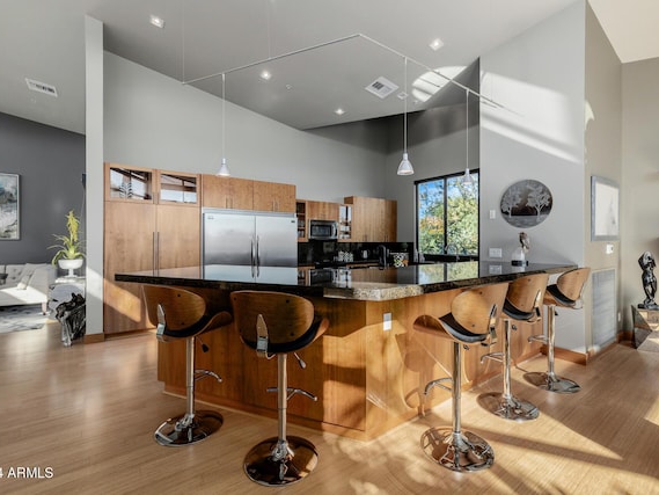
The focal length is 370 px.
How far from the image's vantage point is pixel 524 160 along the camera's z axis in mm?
4080

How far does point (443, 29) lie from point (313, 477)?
4.35m

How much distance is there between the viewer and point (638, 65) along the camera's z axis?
14.9 ft

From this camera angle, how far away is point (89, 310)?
14.5ft

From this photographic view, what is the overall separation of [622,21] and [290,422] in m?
5.22

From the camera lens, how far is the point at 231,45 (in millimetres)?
4496

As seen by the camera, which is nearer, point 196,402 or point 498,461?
point 498,461

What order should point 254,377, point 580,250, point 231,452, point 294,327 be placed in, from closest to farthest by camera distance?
point 294,327 < point 231,452 < point 254,377 < point 580,250

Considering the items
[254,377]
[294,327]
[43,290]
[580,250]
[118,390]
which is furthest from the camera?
[43,290]

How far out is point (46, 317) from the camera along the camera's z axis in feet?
20.1

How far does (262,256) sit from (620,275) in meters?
4.94

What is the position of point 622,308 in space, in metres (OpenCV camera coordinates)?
(3.77, 0.79, 4.60)

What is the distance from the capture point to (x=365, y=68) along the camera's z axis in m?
4.78

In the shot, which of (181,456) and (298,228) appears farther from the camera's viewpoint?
(298,228)

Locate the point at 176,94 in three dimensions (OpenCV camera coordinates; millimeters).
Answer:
(-2267, -2275, 5557)

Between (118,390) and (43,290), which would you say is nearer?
(118,390)

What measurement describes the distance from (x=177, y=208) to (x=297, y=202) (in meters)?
2.26

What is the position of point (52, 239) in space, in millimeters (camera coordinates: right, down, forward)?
(-5706, -168, 7805)

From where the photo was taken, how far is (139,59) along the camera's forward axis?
509cm

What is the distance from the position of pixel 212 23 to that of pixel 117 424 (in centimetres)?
399

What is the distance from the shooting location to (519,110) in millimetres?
4104

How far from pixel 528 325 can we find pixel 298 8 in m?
3.98

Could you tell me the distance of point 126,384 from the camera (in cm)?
317
